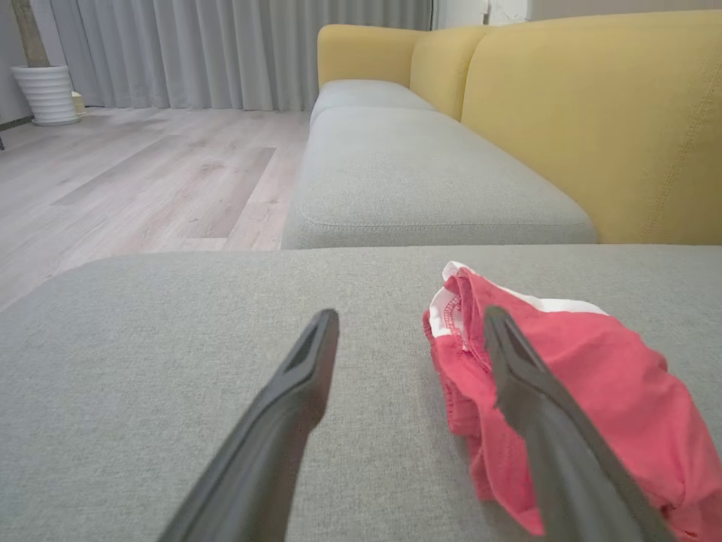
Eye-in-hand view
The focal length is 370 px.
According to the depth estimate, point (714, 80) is 46.6 cm from the camera.
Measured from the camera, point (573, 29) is 81.3 cm away.
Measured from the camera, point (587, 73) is 71.8 cm away.
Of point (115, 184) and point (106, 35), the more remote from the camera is point (106, 35).
